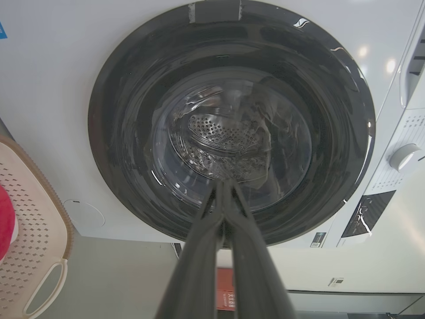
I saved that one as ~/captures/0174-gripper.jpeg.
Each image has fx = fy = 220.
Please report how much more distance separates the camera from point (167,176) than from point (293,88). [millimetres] 139 millimeters
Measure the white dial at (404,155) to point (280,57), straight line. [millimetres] 300 millimeters
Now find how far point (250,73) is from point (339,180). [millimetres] 249 millimeters
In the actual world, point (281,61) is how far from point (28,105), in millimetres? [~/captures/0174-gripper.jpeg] 442 millimeters
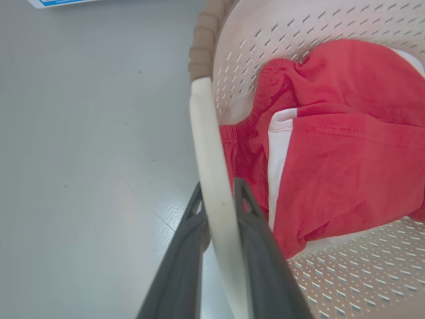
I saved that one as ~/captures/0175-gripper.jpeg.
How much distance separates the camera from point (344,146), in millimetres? 157 millimeters
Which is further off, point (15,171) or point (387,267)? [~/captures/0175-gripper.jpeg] point (15,171)
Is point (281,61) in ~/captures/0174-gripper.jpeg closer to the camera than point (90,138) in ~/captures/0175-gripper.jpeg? no
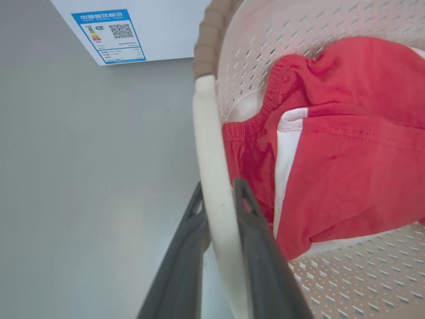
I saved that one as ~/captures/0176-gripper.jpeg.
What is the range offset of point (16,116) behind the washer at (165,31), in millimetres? 70 millimeters
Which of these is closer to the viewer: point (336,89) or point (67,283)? point (336,89)
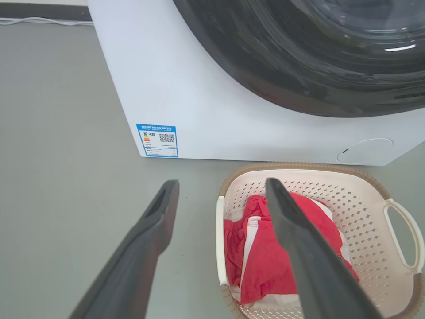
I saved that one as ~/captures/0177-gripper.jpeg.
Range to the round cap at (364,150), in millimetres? 465 millimeters
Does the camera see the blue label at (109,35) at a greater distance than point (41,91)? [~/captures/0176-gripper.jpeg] no
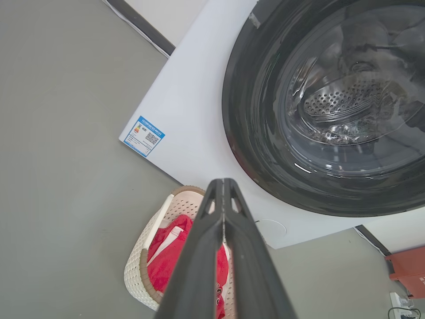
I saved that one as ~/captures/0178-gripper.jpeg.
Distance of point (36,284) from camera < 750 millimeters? yes
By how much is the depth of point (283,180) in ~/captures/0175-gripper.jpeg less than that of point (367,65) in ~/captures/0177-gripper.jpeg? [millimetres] 74 millimeters
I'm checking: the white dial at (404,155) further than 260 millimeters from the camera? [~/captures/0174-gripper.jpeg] yes
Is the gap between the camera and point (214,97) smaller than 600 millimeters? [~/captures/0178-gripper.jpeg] yes
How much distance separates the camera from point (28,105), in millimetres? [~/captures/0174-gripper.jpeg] 397 millimeters
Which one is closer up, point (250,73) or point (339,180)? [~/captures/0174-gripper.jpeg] point (250,73)
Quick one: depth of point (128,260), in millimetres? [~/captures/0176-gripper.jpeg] 352 millimeters
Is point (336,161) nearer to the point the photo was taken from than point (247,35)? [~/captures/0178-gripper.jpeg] no
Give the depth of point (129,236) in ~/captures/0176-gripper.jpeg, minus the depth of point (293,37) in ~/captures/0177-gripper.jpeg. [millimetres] 121 millimeters
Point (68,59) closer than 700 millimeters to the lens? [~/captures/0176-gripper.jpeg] yes
